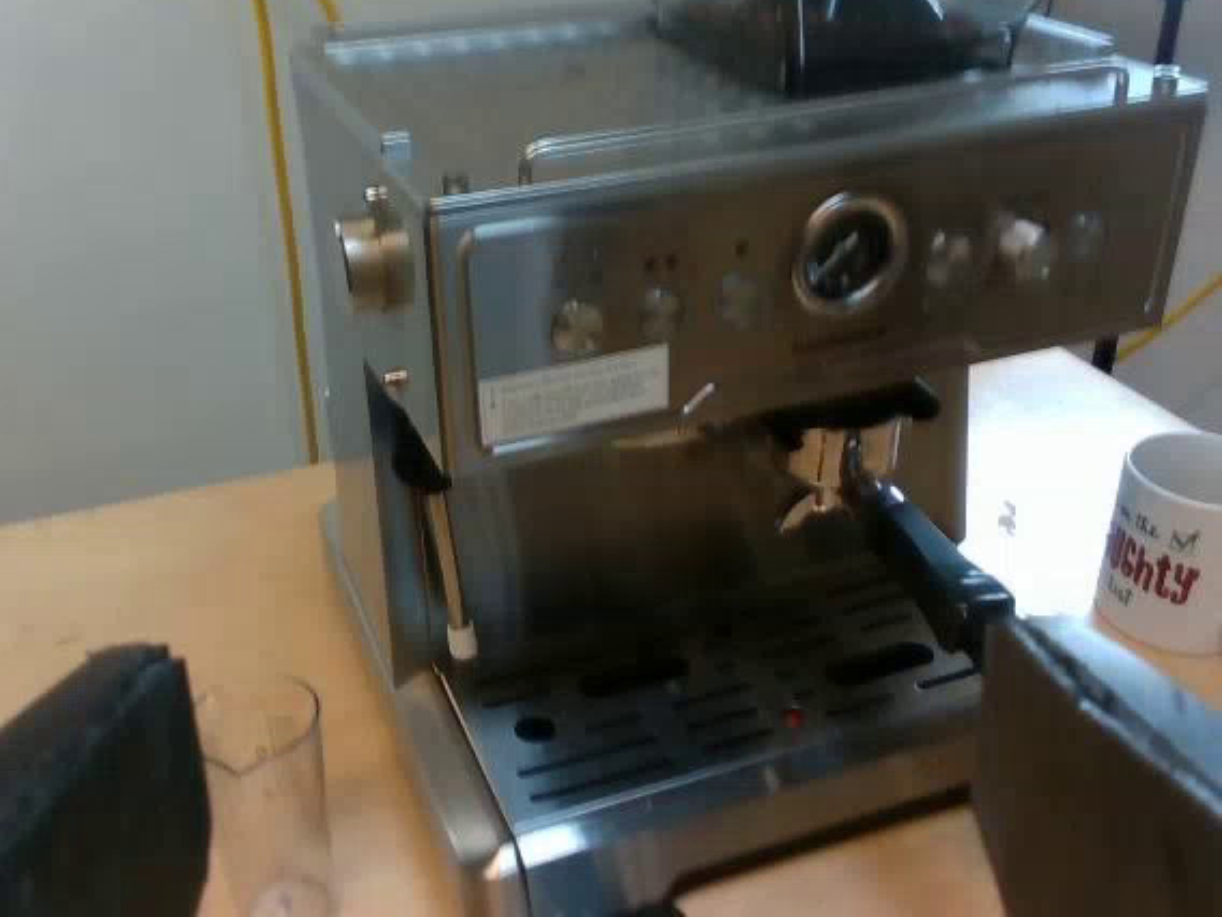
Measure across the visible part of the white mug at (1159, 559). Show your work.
Actual span: about 11.2 cm
Endpoints: (1159, 435), (1159, 644)
Span in pixels = 644 - 435 = 209 px
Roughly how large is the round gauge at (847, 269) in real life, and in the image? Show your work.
Actual span: about 4.1 cm
Endpoints: (837, 312), (866, 197)
Span in pixels = sqrt((866 - 837)^2 + (312 - 197)^2) = 119 px
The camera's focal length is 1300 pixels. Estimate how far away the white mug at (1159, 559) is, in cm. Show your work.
Depth = focal length * actual span / span in pixels = 1300 * 11.2 / 209 = 69.7 cm
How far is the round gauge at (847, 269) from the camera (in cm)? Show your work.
Depth = focal length * actual span / span in pixels = 1300 * 4.1 / 119 = 44.8 cm
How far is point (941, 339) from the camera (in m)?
0.486
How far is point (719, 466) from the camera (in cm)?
62.0
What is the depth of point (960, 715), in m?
0.580
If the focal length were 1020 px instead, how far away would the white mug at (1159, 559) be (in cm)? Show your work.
Depth = focal length * actual span / span in pixels = 1020 * 11.2 / 209 = 54.7 cm
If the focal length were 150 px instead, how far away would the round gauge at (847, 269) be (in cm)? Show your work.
Depth = focal length * actual span / span in pixels = 150 * 4.1 / 119 = 5.2 cm
